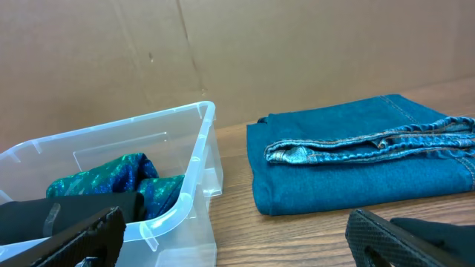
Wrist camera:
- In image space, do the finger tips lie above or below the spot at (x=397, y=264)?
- Above
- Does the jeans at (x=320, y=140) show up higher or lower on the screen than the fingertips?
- Higher
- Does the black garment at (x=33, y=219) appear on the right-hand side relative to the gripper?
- No
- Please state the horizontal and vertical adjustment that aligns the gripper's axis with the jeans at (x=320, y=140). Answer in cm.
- Right: 12.6 cm / down: 8.9 cm
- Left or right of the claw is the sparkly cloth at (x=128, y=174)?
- Left
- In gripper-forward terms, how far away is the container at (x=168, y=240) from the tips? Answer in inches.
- 3.1 in
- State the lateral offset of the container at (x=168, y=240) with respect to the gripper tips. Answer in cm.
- Left: 5.9 cm
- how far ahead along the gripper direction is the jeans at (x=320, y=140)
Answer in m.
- 0.251 m
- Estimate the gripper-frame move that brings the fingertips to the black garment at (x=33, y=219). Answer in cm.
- Left: 25.5 cm / down: 15.3 cm / forward: 15.5 cm
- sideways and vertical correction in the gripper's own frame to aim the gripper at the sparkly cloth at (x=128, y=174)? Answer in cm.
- Left: 17.2 cm / down: 14.7 cm
